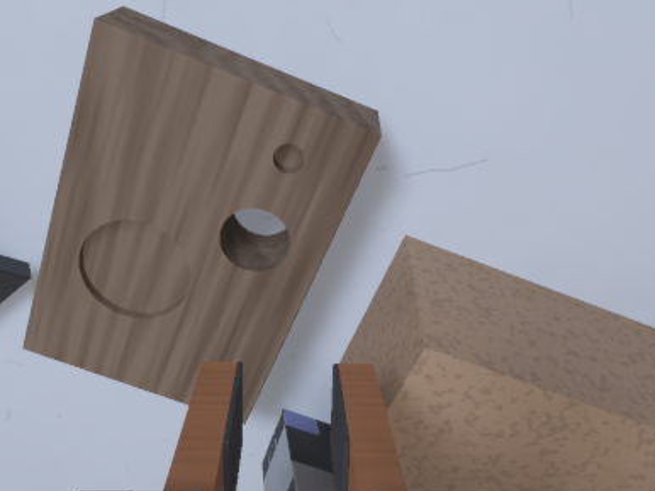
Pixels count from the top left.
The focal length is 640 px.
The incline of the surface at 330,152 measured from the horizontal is 0°.
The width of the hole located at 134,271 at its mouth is 1.3 inches.
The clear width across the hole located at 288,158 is 0.3 inches.
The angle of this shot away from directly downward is 28°.
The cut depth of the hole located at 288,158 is 0.2 inches.
